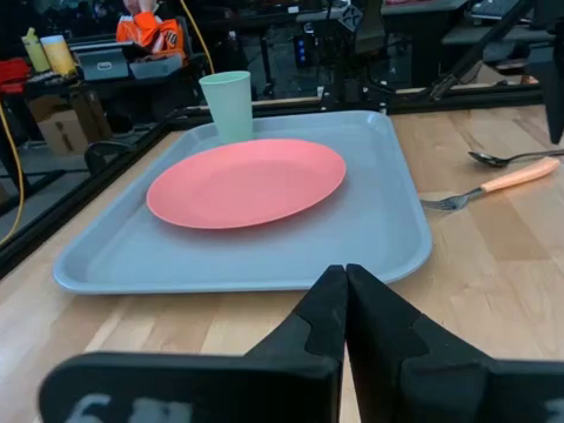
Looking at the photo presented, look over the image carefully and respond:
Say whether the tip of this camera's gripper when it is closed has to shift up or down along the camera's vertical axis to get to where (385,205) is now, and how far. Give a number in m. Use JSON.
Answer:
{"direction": "up", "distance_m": 0.027}

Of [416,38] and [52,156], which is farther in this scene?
[52,156]

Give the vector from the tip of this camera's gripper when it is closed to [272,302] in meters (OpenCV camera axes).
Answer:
(-0.025, 0.055, 0.205)

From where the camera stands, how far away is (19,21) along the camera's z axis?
9.282 feet

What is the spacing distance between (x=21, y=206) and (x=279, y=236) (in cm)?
261.7

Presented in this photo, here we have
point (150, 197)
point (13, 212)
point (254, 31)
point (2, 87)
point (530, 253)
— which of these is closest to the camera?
point (530, 253)

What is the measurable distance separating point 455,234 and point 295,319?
1.088 ft

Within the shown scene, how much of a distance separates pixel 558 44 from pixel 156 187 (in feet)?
1.50

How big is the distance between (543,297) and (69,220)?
527 mm

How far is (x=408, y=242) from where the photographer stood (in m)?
0.34

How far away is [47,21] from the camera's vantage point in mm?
2877

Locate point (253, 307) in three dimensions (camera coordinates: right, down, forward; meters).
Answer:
(-0.023, 0.078, 0.313)

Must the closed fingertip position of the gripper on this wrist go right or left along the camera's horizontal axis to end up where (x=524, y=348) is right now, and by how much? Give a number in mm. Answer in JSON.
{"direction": "right", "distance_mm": 145}

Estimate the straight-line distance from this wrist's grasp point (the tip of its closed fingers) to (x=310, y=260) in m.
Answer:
0.25

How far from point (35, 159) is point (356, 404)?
383.4 cm

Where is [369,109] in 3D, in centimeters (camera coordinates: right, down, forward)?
(16.0, -18.5, 68.6)

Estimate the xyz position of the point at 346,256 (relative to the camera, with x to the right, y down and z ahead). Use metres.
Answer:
(0.060, 0.042, 0.350)

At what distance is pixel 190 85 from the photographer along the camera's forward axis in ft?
6.47

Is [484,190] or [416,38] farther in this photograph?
[416,38]

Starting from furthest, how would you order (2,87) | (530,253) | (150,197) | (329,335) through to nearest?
(2,87) > (150,197) > (530,253) > (329,335)

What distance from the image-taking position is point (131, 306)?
0.34 m

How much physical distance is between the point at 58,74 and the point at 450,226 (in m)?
2.30

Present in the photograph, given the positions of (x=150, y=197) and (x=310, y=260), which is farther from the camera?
(x=150, y=197)

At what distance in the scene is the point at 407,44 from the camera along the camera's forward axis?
3.389ft

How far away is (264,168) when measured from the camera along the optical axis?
536mm

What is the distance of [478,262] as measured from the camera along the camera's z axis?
0.32 metres

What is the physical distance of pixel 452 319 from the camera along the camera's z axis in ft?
0.89
